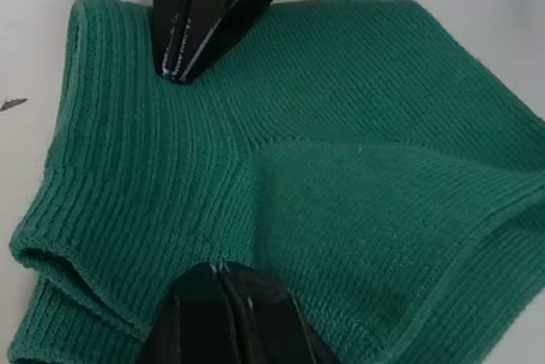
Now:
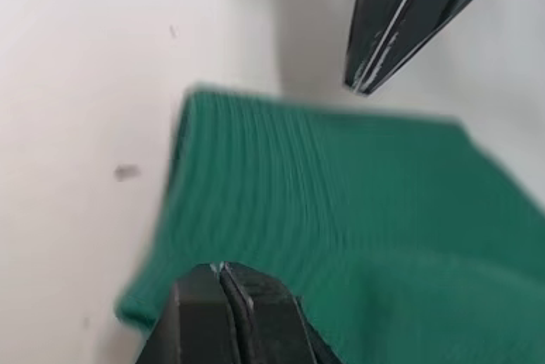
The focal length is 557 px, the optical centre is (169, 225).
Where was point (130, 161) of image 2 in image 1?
[19, 95]
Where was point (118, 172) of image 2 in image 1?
[7, 107]
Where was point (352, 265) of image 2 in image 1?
[261, 171]
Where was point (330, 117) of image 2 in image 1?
hidden
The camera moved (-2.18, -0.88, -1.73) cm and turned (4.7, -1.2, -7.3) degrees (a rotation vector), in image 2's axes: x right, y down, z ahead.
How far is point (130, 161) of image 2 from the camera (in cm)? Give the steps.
Match in image 1: (19, 95)
Lens distortion: small
Without the rotation = (19, 95) rotated by (-4.7, 1.2, 7.3) degrees = (48, 126)
Parallax in x = 48 - 130 = -82 px
Pixels from centre = 48 - 169 = -121 px
Depth = (focal length * move right - pixels from centre * move ahead) / parallax = (557 * (-2.18) - (-121) * (-1.73)) / (-82) = (-1214.26 - 209.33) / (-82) = -1423.59 / (-82) = 17.4 cm
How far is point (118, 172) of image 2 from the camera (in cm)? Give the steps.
Match in image 1: (7, 107)
Lens distortion: small
Without the rotation = (7, 107) rotated by (-4.7, 1.2, 7.3) degrees = (35, 136)
Parallax in x = 35 - 118 = -83 px
Pixels from centre = 35 - 169 = -134 px
Depth = (focal length * move right - pixels from centre * move ahead) / parallax = (557 * (-2.18) - (-134) * (-1.73)) / (-83) = (-1214.26 - 231.82) / (-83) = -1446.08 / (-83) = 17.4 cm
